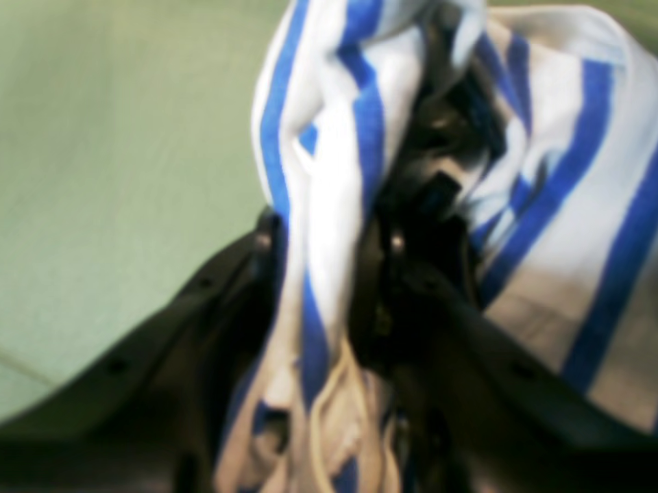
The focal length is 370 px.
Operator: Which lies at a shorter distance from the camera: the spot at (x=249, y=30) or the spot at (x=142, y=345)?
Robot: spot at (x=142, y=345)
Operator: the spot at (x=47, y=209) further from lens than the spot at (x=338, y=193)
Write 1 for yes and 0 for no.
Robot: 1
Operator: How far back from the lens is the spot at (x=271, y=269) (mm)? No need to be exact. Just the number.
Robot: 92
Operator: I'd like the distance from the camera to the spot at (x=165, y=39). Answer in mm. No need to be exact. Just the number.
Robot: 178
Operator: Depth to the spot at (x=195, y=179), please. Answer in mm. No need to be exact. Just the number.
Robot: 169
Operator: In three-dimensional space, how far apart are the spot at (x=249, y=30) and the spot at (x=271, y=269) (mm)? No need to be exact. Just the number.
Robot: 133
